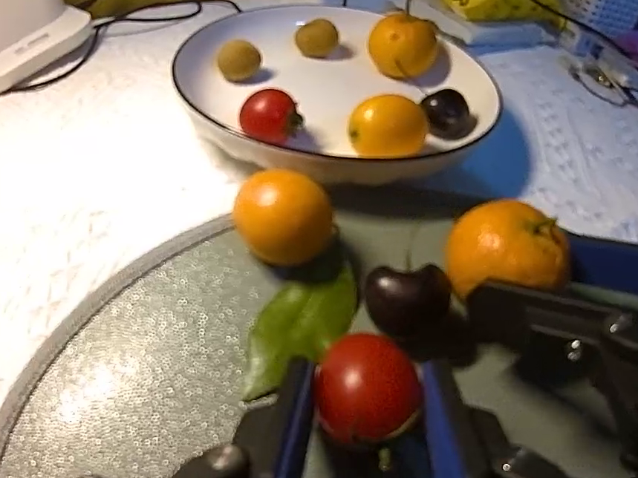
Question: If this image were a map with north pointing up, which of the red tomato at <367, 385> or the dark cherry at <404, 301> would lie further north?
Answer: the dark cherry

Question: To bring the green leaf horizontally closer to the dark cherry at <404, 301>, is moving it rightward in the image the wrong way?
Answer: no

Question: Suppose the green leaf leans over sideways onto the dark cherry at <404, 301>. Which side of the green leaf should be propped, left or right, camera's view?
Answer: right

